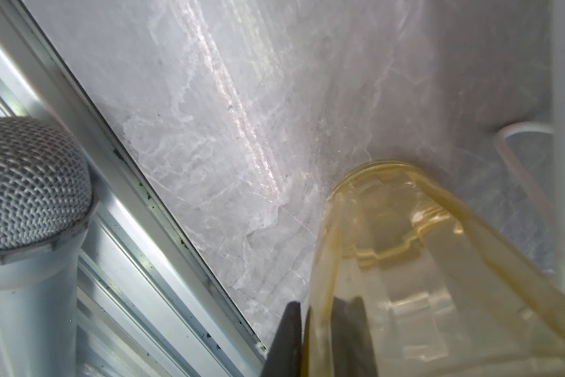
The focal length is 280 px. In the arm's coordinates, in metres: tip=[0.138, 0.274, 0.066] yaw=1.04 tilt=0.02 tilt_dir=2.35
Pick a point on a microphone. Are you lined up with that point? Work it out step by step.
Microphone: pixel (15, 196)
Spot straight below the gripper: (319, 213)
Gap right in the image ≈ -0.102 m
Gap up in the image ≈ 0.034 m
Image right, in the arm's axes = (cos(yaw), sin(yaw)) = (cos(1.04), sin(1.04)) = (0.506, 0.862)
Image up, in the arm's axes = (-sin(yaw), cos(yaw)) = (-0.862, 0.506)
Move = gap right × image right + gap up × image up = -0.102 × (0.506, 0.862) + 0.034 × (-0.862, 0.506) = (-0.081, -0.071) m
Target = tip + move = (0.138, 0.274) + (-0.081, -0.071) = (0.057, 0.203) m
Distance to move = √((-0.081)² + (-0.071)²) = 0.108 m
Lined up (within 0.02 m)? 0.108 ≥ 0.02, so no
